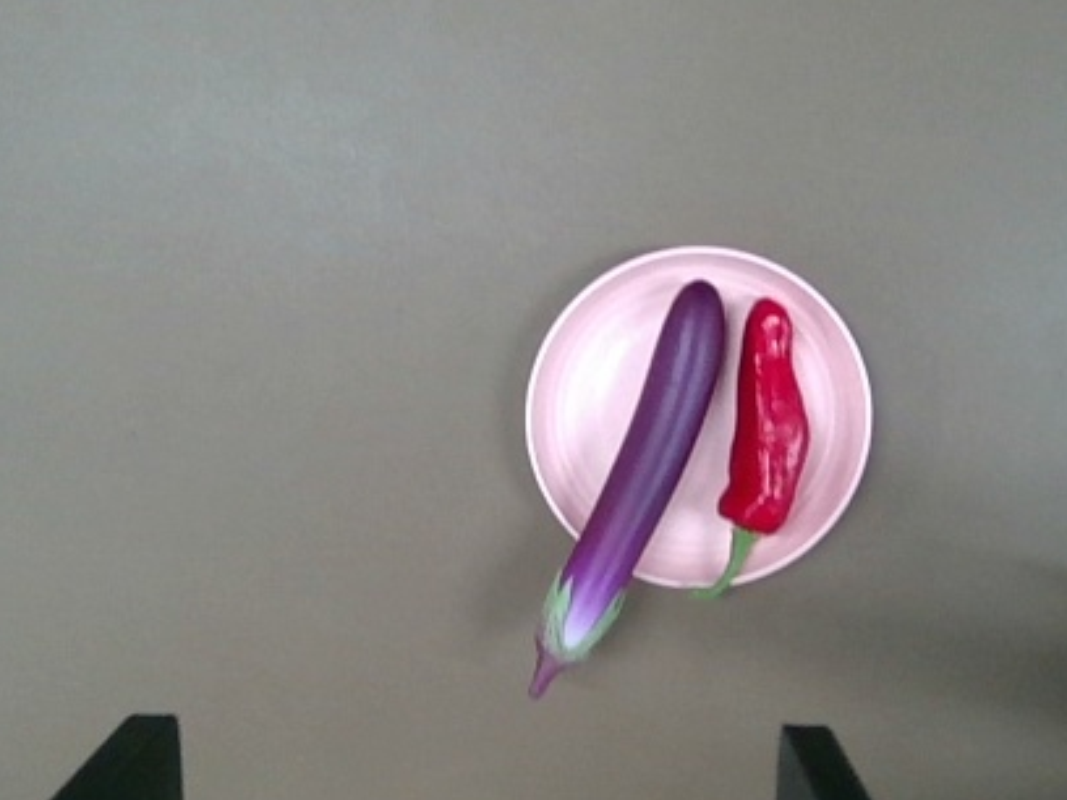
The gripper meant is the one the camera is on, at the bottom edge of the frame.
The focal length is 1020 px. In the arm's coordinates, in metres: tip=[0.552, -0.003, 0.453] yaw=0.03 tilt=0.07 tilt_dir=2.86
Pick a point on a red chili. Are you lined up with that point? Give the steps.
Red chili: pixel (772, 422)
Spot straight below the gripper: (577, 454)
Gap right in the picture ≈ 0.110 m
Gap up in the picture ≈ 0.021 m
Picture right, in the arm's axes = (cos(yaw), sin(yaw)) = (cos(0.03), sin(0.03)) = (1.000, 0.030)
Picture up, in the arm's axes = (-sin(yaw), cos(yaw)) = (-0.030, 1.000)
Move = gap right × picture right + gap up × picture up = 0.110 × (1.000, 0.030) + 0.021 × (-0.030, 1.000) = (0.109, 0.024) m
New position = tip + move = (0.552, -0.003) + (0.109, 0.024) = (0.661, 0.021) m
Distance to move = √(0.109² + 0.024²) = 0.112 m
Lined up (within 0.02 m)? 0.112 ≥ 0.02, so no
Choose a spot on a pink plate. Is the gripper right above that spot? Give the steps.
Pink plate: pixel (597, 351)
Spot straight below the gripper: (577, 454)
Gap right in the picture ≈ 0.013 m
Gap up in the picture ≈ 0.061 m
Picture right, in the arm's axes = (cos(yaw), sin(yaw)) = (cos(0.03), sin(0.03)) = (1.000, 0.030)
Picture up, in the arm's axes = (-sin(yaw), cos(yaw)) = (-0.030, 1.000)
Move = gap right × picture right + gap up × picture up = 0.013 × (1.000, 0.030) + 0.061 × (-0.030, 1.000) = (0.011, 0.061) m
New position = tip + move = (0.552, -0.003) + (0.011, 0.061) = (0.563, 0.058) m
Distance to move = √(0.011² + 0.061²) = 0.062 m
Lined up (within 0.02 m)? 0.062 ≥ 0.02, so no
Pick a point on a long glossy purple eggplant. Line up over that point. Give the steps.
Long glossy purple eggplant: pixel (584, 600)
Spot straight below the gripper: (577, 454)
Gap right in the picture ≈ 0.005 m
Gap up in the picture ≈ -0.072 m
Picture right, in the arm's axes = (cos(yaw), sin(yaw)) = (cos(0.03), sin(0.03)) = (1.000, 0.030)
Picture up, in the arm's axes = (-sin(yaw), cos(yaw)) = (-0.030, 1.000)
Move = gap right × picture right + gap up × picture up = 0.005 × (1.000, 0.030) + (-0.072) × (-0.030, 1.000) = (0.007, -0.072) m
New position = tip + move = (0.552, -0.003) + (0.007, -0.072) = (0.559, -0.075) m
Distance to move = √(0.007² + (-0.072)²) = 0.072 m
Lined up already (within 0.02 m)? 0.072 ≥ 0.02, so no
